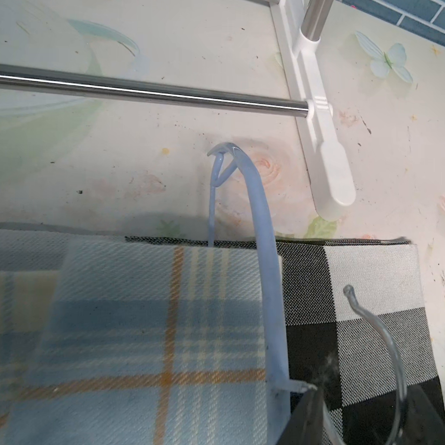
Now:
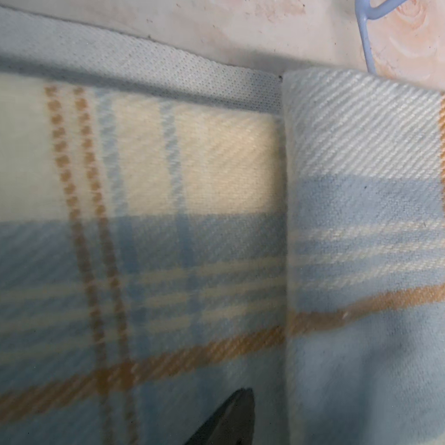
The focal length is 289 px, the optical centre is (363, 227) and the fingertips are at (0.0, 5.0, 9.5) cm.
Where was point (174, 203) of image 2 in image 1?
[5, 327]
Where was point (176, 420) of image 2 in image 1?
out of view
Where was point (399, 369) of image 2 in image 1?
[103, 435]
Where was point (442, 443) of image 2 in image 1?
out of view
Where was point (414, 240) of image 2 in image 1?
[134, 342]
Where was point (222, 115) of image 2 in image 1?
[42, 277]
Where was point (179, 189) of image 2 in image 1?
[9, 319]
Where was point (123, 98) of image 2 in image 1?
out of view
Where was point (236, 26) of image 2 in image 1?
[106, 208]
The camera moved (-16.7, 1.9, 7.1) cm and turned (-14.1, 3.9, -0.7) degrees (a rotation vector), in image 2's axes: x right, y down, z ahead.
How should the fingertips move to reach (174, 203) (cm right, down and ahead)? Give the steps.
In image 1: (5, 327)
Lens distortion: small
Corrected for the turn = (5, 327) rotated by (14.1, -3.9, 0.7) degrees = (-28, 253)
Parallax in x = -28 - 174 = -202 px
Pixels from centre = -28 - 363 = -391 px
Depth = (focal length * move right - pixels from centre * move ahead) / parallax = (289 * (-16.7) - (-391) * 7.1) / (-202) = (-4826.3 - (-2776.1)) / (-202) = -2050.2 / (-202) = 10.1 cm
Right of the camera = (x - centre x) * depth / focal length = (174 - 363) * 10.1 / 289 = -6.6 cm
Down from the camera = (y - centre y) * depth / focal length = (203 - 227) * 10.1 / 289 = -0.8 cm
From the fingertips = (right, down, depth) - fingertips = (-6.6, -0.8, 10.1) - (0.0, 5.0, 9.5) = (-6.6, -5.8, 0.6) cm
If I closed now, would that point be between the fingertips? no
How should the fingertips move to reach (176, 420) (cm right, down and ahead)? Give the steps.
In image 1: out of view, so can't triangulate
Depth by eye ~ 9.6 cm
Right of the camera ~ -6.2 cm
Down from the camera ~ 6.0 cm
From the fingertips = (right, down, depth) - fingertips = (-6.2, 6.0, 9.6) - (0.0, 5.0, 9.5) = (-6.2, 1.0, 0.1) cm
If I closed now, would that point be between the fingertips? no
